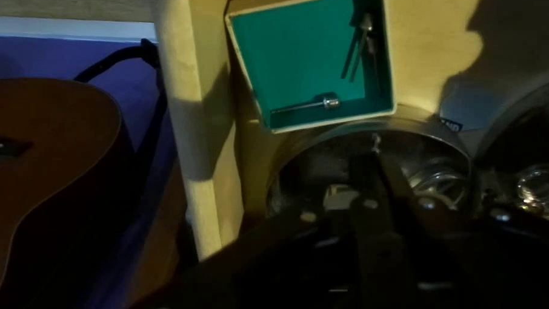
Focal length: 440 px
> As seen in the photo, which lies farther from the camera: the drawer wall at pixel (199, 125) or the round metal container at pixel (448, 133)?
The round metal container
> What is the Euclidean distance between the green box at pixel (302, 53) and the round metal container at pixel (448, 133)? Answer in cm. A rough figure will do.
9 centimetres
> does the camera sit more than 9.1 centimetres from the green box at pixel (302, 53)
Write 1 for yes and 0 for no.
1
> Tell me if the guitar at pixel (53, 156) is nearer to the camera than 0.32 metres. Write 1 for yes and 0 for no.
0
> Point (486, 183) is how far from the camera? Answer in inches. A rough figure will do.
11 inches
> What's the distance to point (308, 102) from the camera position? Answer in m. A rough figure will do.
0.23 metres
